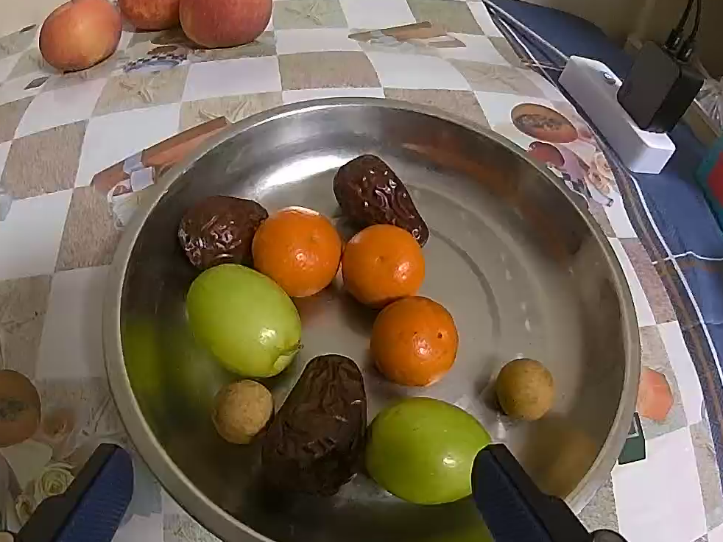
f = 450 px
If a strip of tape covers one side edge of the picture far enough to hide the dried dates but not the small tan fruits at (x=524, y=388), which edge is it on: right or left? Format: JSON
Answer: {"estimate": "left"}
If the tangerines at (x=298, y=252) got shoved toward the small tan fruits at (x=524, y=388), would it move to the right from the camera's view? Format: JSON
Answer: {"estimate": "yes"}
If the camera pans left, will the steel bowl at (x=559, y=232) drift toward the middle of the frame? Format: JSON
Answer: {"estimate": "no"}
